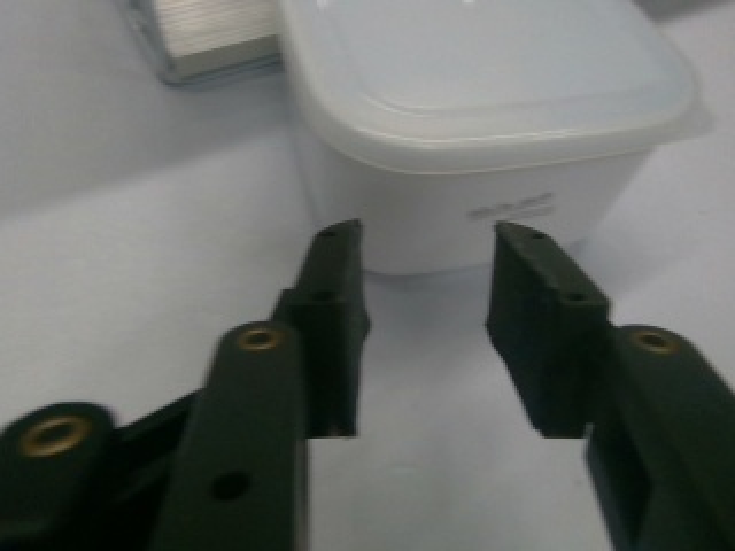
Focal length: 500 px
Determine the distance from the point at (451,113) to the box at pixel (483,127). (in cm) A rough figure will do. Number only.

1

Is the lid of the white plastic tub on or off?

On

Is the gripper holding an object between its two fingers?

No, there is nothing held between the fingers.

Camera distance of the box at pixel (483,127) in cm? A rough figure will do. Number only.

12

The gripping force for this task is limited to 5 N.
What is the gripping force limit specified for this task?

5 N

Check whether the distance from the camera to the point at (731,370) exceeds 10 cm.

Yes

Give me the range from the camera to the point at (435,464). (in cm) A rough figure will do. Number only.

13

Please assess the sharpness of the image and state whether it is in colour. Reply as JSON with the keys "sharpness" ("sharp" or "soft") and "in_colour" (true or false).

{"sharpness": "soft", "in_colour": true}

